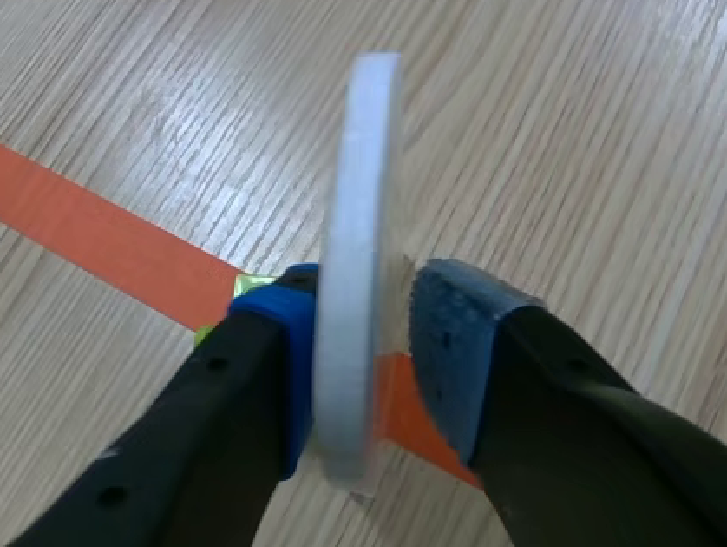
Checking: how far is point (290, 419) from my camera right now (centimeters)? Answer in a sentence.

The range from the camera to point (290, 419) is 10.5 centimeters.

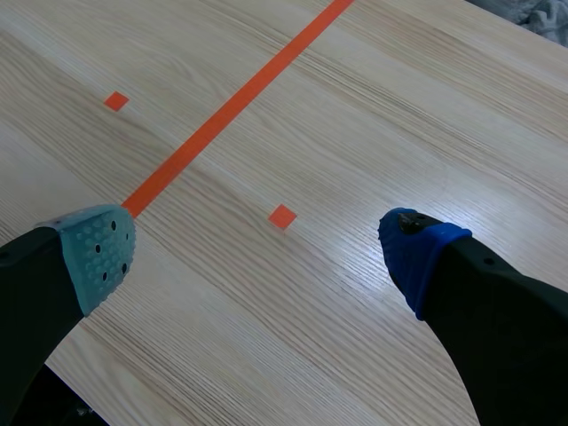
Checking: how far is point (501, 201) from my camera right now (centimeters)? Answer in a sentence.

The range from the camera to point (501, 201) is 34.5 centimeters.

